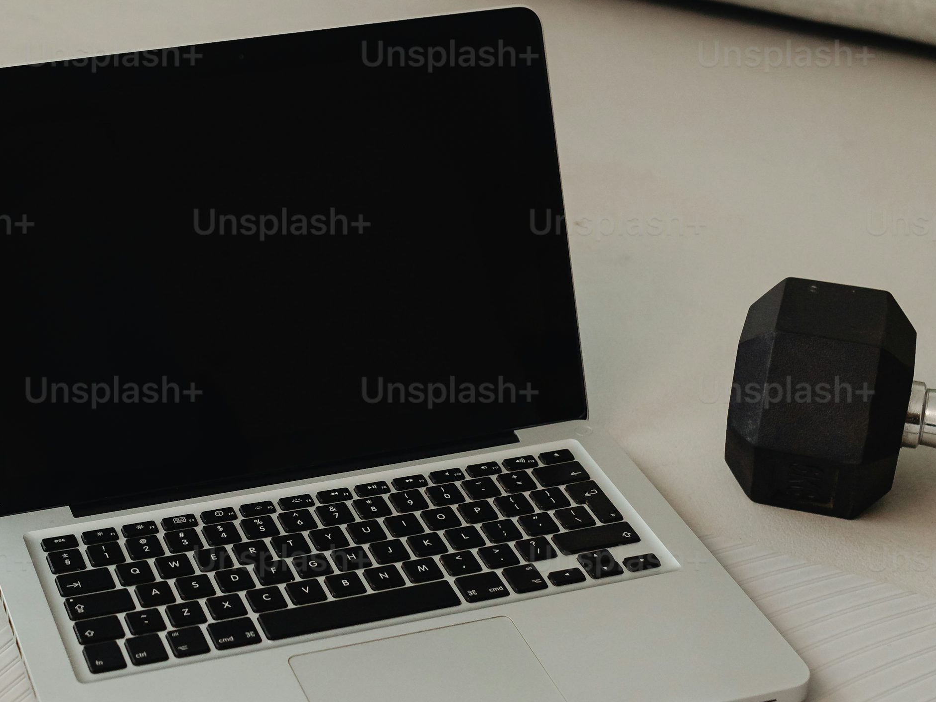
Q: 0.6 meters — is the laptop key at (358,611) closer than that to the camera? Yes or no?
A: No
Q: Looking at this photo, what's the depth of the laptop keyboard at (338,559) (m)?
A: Roughly 1.281 meters from the viewpoint.
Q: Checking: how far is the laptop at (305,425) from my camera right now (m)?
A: Estimated at 1.340 meters.
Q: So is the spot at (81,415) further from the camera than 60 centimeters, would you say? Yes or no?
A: Yes
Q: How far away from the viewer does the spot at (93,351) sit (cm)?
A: Its depth is about 131.4 centimeters.
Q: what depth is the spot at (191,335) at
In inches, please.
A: 52.3 inches or so.
